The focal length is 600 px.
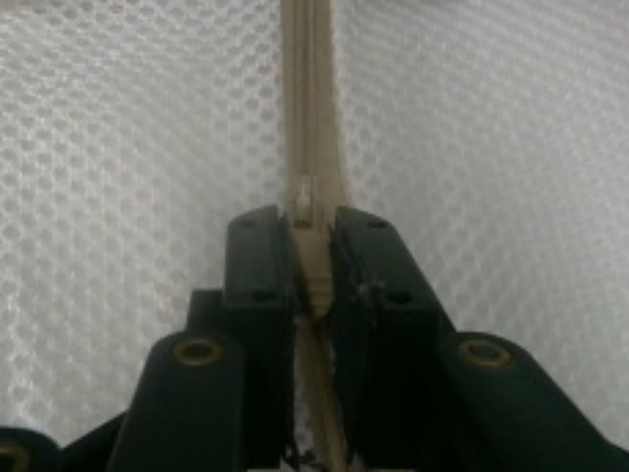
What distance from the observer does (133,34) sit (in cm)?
13.0

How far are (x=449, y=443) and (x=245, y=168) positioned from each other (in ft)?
0.210

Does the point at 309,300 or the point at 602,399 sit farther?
the point at 602,399

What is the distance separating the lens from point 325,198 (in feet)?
0.362

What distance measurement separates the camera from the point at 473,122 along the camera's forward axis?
0.451ft

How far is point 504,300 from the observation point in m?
0.128

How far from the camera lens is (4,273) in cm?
11.3

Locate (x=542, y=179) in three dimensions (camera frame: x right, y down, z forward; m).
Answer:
(0.049, -0.012, 0.136)

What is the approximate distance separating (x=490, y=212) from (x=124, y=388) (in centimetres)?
8.3

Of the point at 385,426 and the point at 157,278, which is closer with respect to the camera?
the point at 385,426

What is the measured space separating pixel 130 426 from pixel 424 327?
0.036 metres

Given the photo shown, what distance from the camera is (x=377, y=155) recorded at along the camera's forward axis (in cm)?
12.9

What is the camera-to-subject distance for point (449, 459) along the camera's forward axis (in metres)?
0.070

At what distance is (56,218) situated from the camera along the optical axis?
0.117 metres

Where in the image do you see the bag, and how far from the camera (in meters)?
[103, 160], 0.121 meters

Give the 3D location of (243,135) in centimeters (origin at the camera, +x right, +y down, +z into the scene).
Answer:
(-1.5, -2.1, 12.2)

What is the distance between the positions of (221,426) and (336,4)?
0.356 feet

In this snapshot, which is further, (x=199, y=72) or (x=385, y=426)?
(x=199, y=72)
